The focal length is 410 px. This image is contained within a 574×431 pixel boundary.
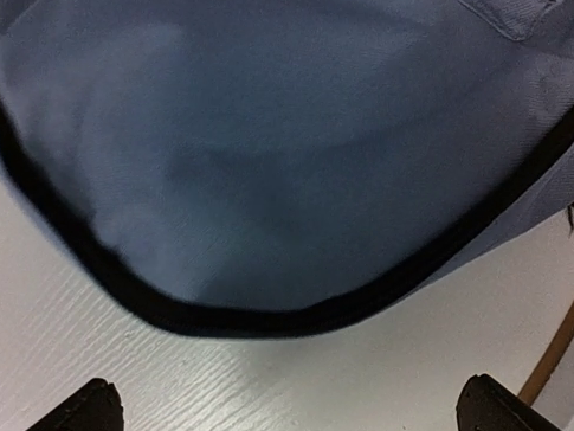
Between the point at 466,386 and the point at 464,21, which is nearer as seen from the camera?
the point at 466,386

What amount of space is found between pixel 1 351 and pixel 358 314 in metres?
0.20

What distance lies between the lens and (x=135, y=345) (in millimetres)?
178

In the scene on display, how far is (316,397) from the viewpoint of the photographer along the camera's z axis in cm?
16.5

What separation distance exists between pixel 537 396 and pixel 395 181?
118 millimetres

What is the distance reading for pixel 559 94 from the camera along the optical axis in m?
0.16

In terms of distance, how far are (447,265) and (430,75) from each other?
0.08 m

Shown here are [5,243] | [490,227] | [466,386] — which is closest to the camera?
[466,386]

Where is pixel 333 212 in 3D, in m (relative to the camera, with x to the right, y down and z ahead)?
(0.019, -0.001, 0.164)

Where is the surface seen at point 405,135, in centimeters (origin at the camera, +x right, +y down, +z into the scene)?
(5.0, -3.3, 16.5)

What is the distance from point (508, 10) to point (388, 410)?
0.637ft

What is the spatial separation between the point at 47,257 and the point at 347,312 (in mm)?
153

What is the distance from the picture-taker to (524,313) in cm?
15.8

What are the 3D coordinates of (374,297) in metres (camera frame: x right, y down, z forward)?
(0.035, 0.033, 0.160)

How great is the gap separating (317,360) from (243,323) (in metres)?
0.04

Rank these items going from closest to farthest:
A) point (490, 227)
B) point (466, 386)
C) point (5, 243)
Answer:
point (466, 386) < point (490, 227) < point (5, 243)

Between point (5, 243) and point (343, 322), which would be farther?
point (5, 243)

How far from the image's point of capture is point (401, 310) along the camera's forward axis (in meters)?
0.17

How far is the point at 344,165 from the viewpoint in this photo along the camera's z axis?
16.5 cm

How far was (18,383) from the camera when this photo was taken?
0.600 ft

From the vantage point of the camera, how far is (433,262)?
15.8 centimetres

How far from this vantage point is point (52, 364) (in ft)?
0.59

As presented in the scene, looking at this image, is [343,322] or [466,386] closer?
[466,386]
